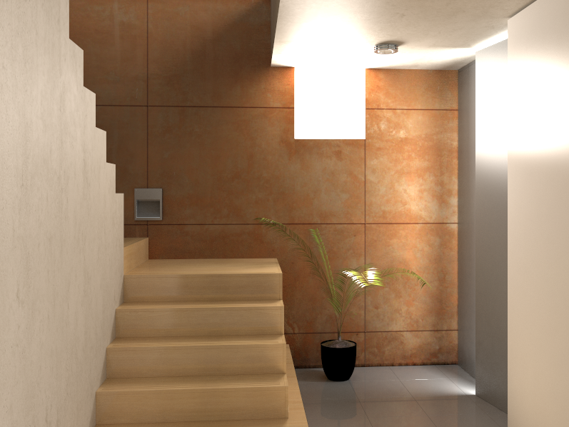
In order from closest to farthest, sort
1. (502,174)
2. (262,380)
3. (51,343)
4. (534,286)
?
(51,343)
(534,286)
(262,380)
(502,174)

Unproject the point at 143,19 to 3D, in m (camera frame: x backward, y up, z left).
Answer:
(-5.20, 1.59, 1.16)

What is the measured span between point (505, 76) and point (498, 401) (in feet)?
7.21

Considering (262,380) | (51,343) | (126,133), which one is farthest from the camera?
(126,133)

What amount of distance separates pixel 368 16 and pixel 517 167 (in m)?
1.26

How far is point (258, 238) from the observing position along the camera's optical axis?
5.30 meters

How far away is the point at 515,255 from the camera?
365 cm

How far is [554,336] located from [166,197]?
3.21 meters

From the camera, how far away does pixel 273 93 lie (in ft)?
17.3

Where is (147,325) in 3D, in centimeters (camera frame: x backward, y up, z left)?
(-403, -70, 85)

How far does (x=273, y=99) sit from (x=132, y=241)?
1627 mm

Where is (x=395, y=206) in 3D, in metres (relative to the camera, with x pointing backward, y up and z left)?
(-5.34, 0.06, -0.94)

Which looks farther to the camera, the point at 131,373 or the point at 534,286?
the point at 131,373

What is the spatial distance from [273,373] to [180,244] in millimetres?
1784

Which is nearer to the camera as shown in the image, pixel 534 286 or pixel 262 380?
pixel 534 286

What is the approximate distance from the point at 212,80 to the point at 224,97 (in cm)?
17

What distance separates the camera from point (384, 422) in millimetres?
4074

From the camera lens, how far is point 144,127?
5.22m

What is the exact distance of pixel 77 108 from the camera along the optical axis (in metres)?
3.12

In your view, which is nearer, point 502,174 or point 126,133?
point 502,174

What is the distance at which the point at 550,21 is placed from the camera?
318cm

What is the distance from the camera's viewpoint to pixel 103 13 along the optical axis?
518cm

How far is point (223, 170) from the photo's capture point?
207 inches
